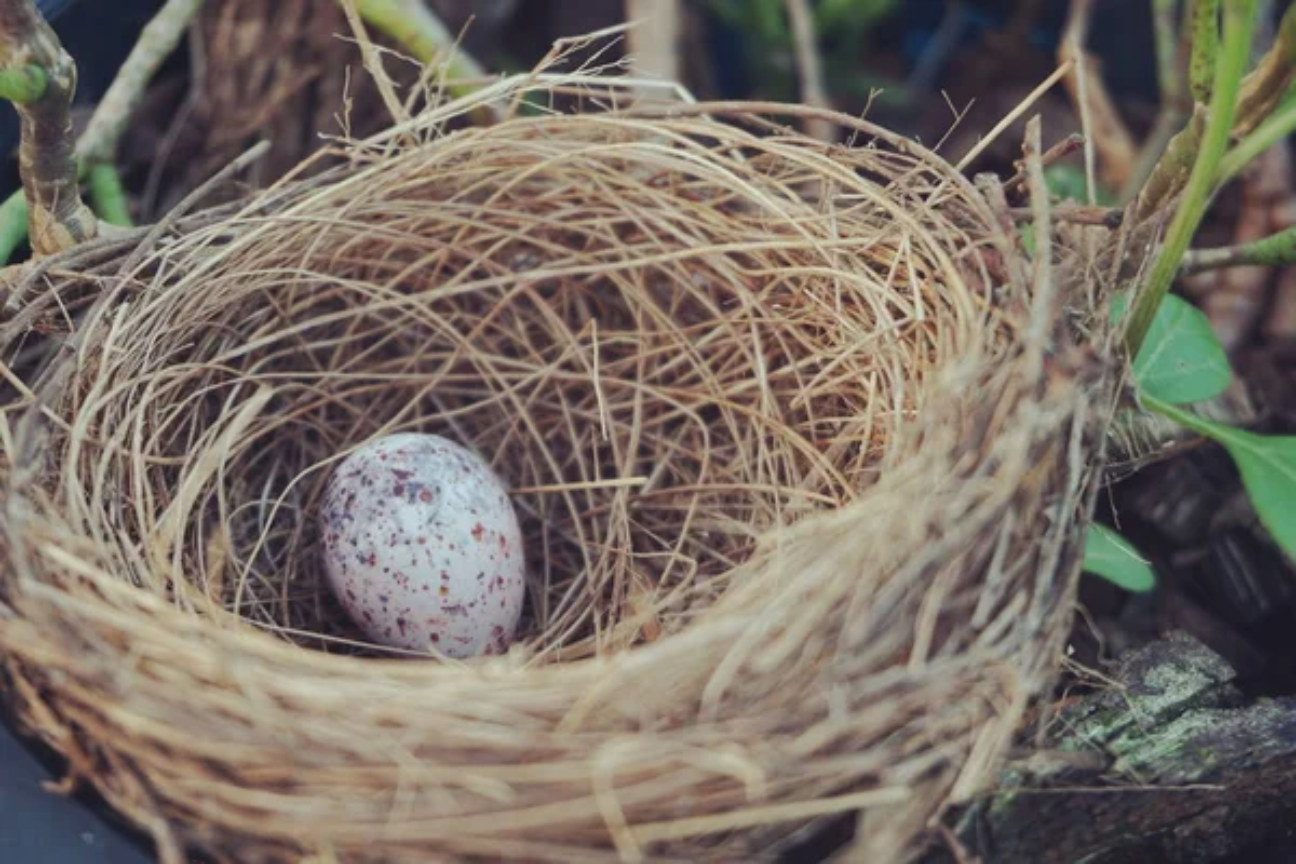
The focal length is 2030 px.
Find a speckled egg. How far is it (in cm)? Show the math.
Position in the image: (424, 547)
Endpoints: (359, 448), (493, 653)
Span in pixels = sqrt((493 - 359)^2 + (653 - 448)^2) = 245 px
True span ≈ 2.2 cm
Distance = focal length * true span / span in pixels = 2030 * 2.2 / 245 = 18.2 cm
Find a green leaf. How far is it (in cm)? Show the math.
Position in the image: (1180, 355)
Endpoints: (1126, 297), (1208, 398)
Span in pixels = sqrt((1208 - 1126)^2 + (398 - 297)^2) = 130 px
True span ≈ 1.2 cm
Distance = focal length * true span / span in pixels = 2030 * 1.2 / 130 = 18.7 cm
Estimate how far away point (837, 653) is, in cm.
15.4
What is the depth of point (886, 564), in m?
0.158
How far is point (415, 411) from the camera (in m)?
0.207
